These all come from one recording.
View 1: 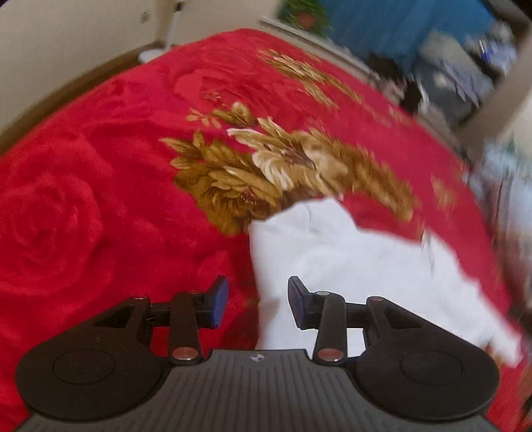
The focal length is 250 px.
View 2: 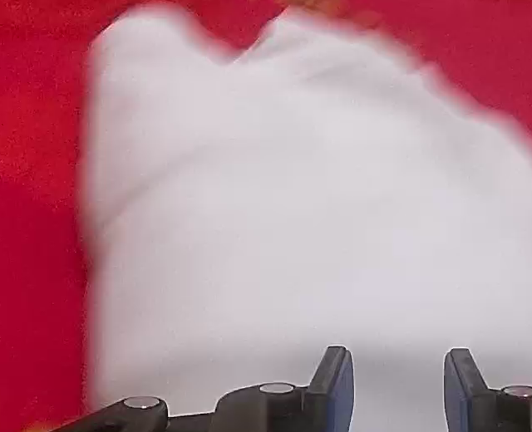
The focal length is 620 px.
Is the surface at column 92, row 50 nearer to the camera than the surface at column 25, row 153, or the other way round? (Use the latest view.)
surface at column 25, row 153
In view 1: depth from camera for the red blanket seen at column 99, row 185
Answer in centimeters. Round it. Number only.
21
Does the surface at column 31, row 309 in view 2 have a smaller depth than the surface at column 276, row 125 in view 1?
yes
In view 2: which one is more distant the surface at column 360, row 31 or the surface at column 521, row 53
surface at column 521, row 53
